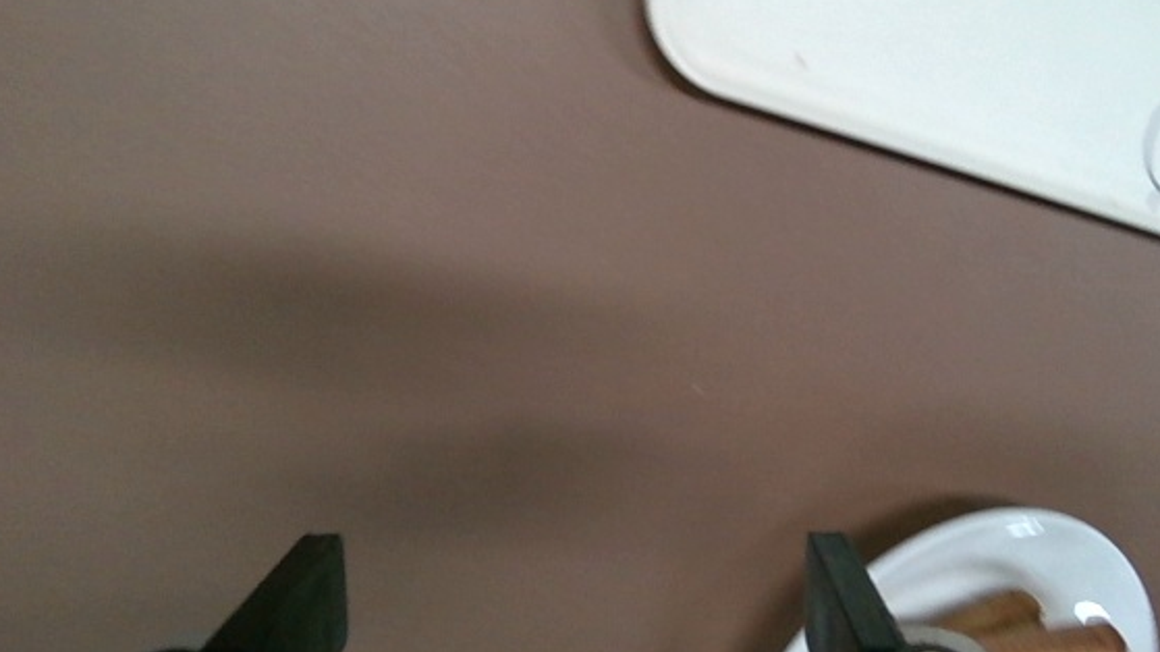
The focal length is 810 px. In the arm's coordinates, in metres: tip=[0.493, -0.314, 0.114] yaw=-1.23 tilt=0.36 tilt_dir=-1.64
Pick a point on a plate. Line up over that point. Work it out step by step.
Plate: at (1042, 551)
Going straight down, the gripper lands at: (482, 355)
Error right in the picture ≈ 0.228 m
Error up in the picture ≈ -0.110 m
Picture right, in the arm's axes = (cos(yaw), sin(yaw)) = (cos(-1.23), sin(-1.23)) = (0.334, -0.942)
Picture up, in the arm's axes = (-sin(yaw), cos(yaw)) = (0.942, 0.334)
Move = error right × picture right + error up × picture up = 0.228 × (0.334, -0.942) + (-0.110) × (0.942, 0.334) = (-0.027, -0.252) m
New position = tip + move = (0.493, -0.314) + (-0.027, -0.252) = (0.466, -0.566) m
Distance to move = √((-0.027)² + (-0.252)²) = 0.253 m
Lined up before moving (within 0.02 m)? 0.253 ≥ 0.02, so no
